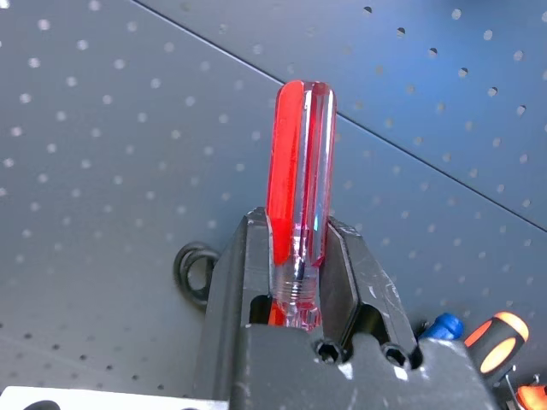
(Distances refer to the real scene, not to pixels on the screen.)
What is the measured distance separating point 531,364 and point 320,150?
307 millimetres

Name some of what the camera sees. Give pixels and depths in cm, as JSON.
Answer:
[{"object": "red-handled screwdriver", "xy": [299, 183], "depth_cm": 11.6}]

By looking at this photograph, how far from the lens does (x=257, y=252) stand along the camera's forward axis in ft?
0.30

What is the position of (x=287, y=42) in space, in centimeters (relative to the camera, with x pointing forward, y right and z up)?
(20.9, 1.0, 10.2)

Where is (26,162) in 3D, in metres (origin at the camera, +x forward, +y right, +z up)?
(0.236, -0.171, 0.031)

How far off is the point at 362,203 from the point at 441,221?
0.197 feet

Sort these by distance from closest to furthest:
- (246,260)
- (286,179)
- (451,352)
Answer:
1. (451,352)
2. (246,260)
3. (286,179)

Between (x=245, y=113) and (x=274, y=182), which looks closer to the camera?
(x=274, y=182)

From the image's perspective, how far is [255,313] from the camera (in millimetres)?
77

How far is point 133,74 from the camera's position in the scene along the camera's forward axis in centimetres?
21.5

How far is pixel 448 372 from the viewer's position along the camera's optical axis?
61 mm

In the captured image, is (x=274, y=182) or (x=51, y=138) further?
(x=51, y=138)

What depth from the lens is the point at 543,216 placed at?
0.24 metres

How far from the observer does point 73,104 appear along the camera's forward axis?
222 millimetres

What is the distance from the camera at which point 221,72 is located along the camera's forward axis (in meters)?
0.21

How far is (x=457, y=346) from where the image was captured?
6.8 cm

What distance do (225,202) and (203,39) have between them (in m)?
0.11

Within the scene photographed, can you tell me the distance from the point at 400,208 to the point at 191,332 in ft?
0.64
